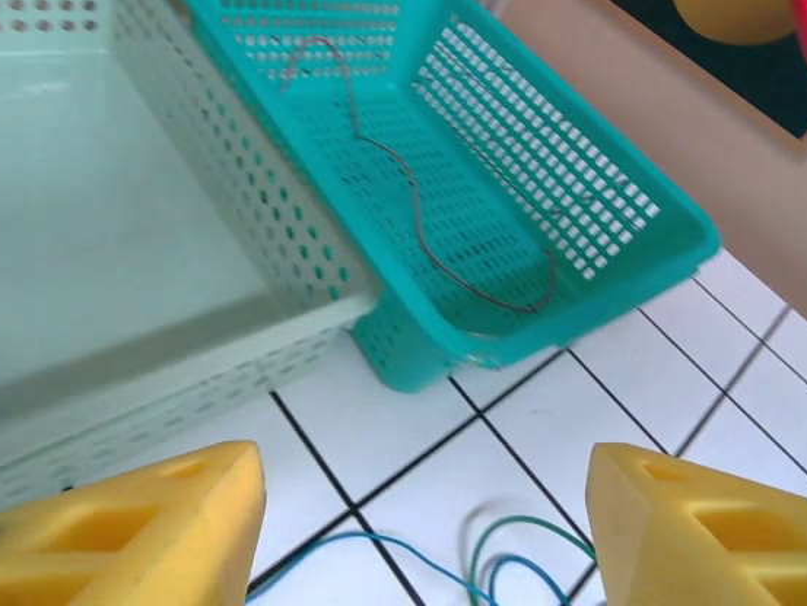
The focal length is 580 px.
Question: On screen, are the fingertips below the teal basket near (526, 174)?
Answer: yes

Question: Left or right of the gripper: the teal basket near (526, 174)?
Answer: right

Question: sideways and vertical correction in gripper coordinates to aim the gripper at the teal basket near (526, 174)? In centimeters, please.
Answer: right by 8.6 centimeters and down by 7.7 centimeters

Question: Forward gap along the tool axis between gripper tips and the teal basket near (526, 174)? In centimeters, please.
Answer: 39.0 centimeters

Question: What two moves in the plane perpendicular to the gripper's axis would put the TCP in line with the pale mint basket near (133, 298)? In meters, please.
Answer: left by 0.157 meters and down by 0.086 meters

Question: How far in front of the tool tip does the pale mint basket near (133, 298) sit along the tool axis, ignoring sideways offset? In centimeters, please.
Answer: 20.0 centimeters

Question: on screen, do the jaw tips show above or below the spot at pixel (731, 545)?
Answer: above

